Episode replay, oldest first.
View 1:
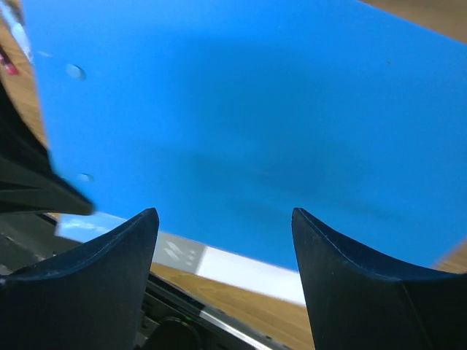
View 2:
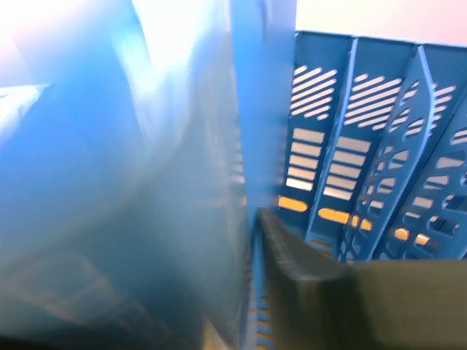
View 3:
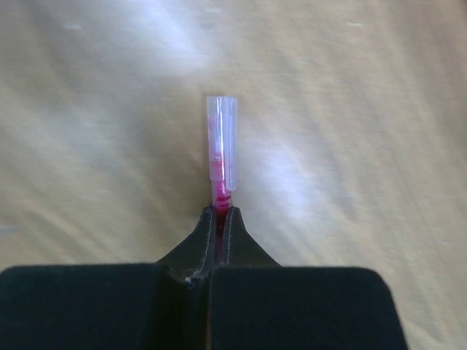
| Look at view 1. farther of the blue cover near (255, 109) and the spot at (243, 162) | the spot at (243, 162) |
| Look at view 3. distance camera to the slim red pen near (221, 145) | 14.2 cm |
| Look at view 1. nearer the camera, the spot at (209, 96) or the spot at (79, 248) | the spot at (79, 248) |
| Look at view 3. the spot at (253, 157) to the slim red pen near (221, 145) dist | 2.0 cm |
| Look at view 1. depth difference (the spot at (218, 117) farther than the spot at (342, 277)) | 7.1 cm |
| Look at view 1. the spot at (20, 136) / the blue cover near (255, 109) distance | 16.4 cm |
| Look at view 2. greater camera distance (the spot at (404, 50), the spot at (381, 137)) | the spot at (381, 137) |
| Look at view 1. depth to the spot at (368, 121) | 13.6 cm |
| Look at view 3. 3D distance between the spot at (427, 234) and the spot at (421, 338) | 8.8 cm |
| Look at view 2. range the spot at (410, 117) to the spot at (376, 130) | 8.2 cm |
